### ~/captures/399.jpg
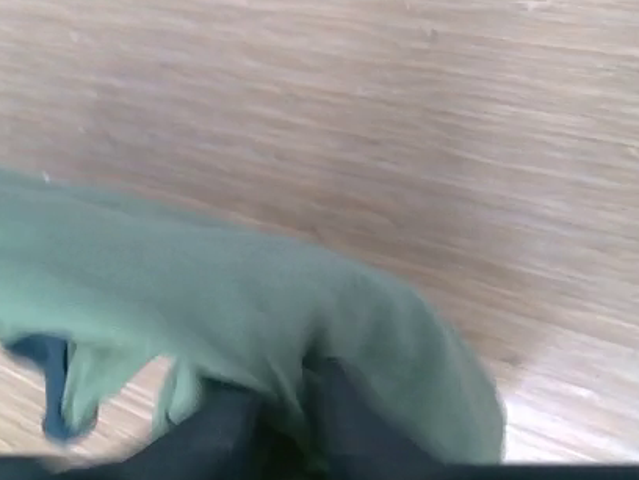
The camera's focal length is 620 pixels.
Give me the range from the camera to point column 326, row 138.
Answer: 39.2 centimeters
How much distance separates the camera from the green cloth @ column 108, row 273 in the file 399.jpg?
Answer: 14.2 centimeters
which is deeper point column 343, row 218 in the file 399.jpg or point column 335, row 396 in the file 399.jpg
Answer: point column 343, row 218 in the file 399.jpg
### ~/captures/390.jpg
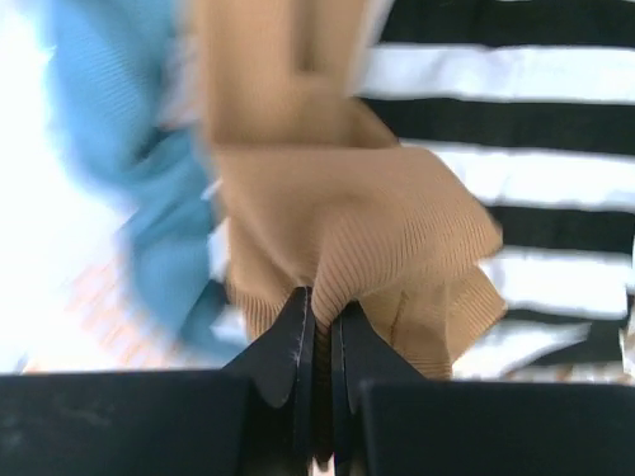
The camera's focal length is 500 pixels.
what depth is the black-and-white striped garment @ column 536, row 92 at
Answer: 17.7 centimeters
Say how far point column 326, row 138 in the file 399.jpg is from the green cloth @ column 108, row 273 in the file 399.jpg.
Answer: 26.5 centimeters
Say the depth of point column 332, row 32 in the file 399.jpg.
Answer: 39.3 centimeters
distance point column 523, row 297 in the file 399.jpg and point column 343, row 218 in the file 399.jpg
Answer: 11.7 centimeters
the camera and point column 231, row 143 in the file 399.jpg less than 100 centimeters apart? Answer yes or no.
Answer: yes
